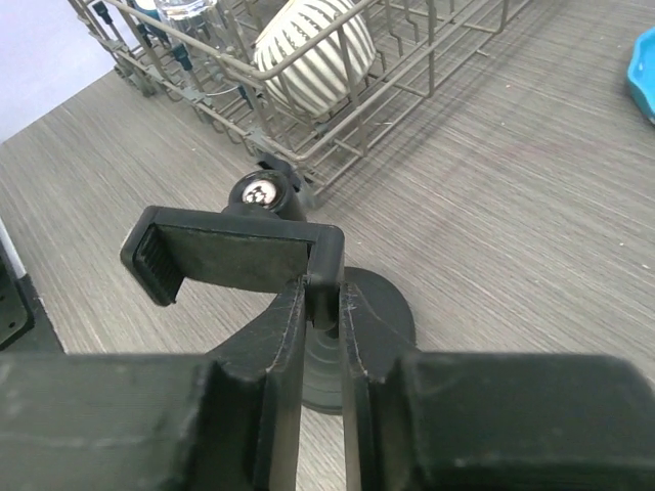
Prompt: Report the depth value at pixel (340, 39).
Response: About 24.9 cm

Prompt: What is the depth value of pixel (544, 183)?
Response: About 33.9 cm

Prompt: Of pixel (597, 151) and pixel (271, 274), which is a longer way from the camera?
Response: Pixel (597, 151)

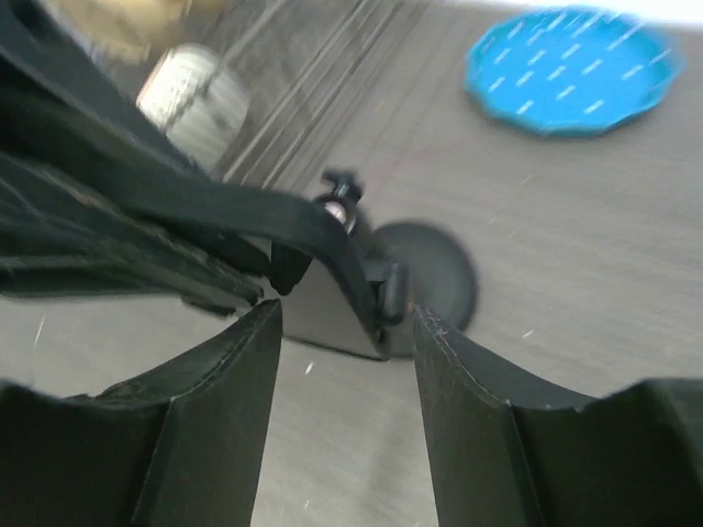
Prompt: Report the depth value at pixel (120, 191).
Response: About 10.1 cm

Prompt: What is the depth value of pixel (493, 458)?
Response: About 6.4 cm

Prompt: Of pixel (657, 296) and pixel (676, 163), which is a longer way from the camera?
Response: Pixel (676, 163)

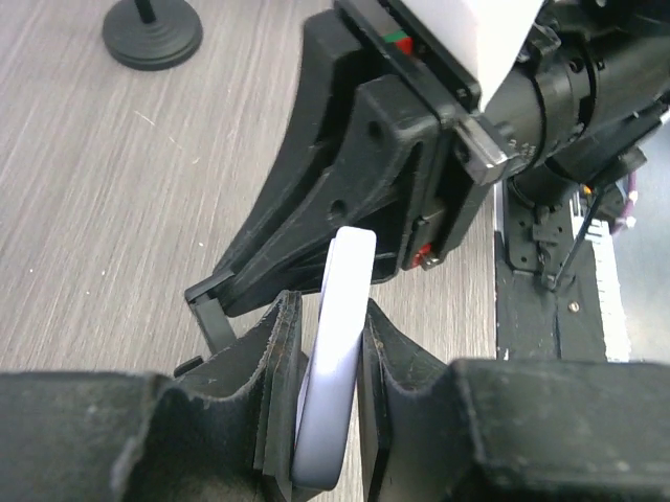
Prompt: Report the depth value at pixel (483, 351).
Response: About 37.9 cm

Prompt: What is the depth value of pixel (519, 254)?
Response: About 41.0 cm

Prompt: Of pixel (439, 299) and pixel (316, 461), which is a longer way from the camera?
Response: Pixel (439, 299)

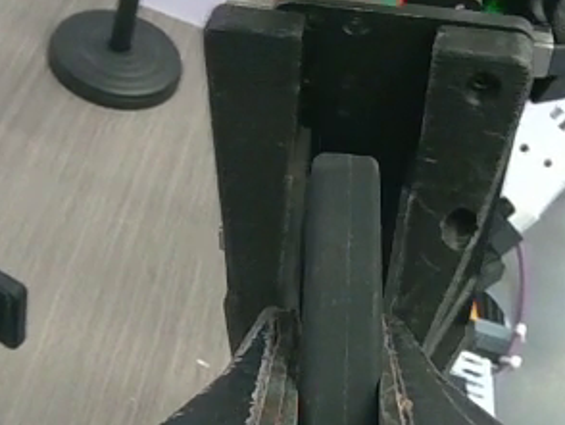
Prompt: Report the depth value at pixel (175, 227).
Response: About 58.5 cm

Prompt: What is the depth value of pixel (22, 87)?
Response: About 62.4 cm

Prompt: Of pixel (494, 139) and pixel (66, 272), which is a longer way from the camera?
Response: Pixel (66, 272)

